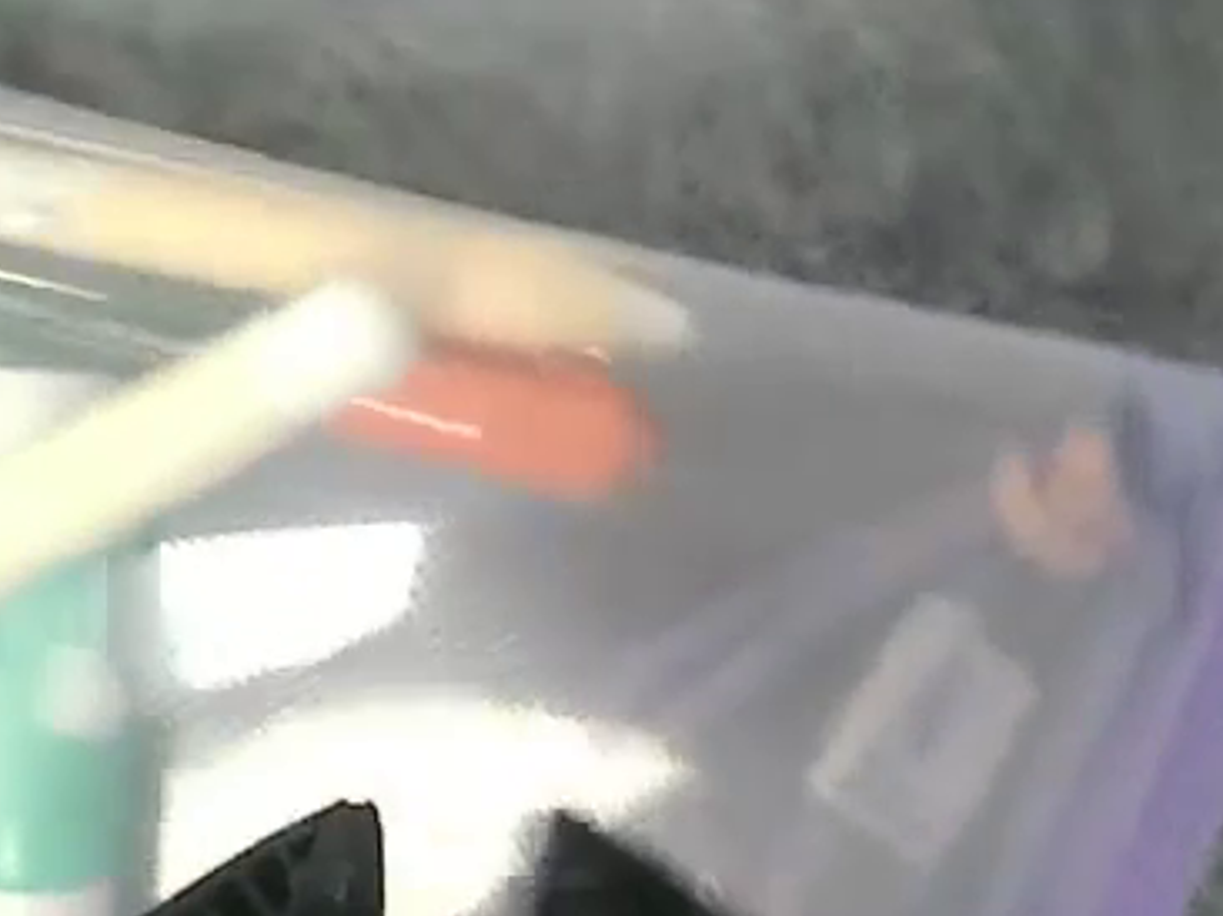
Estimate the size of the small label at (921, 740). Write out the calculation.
Real span ≈ 2.9 cm
Endpoints: (864, 827), (988, 640)
Apparent span = √((988 - 864)² + (827 - 640)²) = 224 px
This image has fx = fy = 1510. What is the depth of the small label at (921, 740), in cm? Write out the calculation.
Distance from the camera = focal length × real span / apparent span = 1510 × 2.9 / 224 = 19.5 cm
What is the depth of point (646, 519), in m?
0.197
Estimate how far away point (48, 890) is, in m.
0.199
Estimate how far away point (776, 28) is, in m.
0.190
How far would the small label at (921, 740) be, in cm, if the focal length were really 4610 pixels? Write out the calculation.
Distance from the camera = focal length × real span / apparent span = 4610 × 2.9 / 224 = 59.7 cm
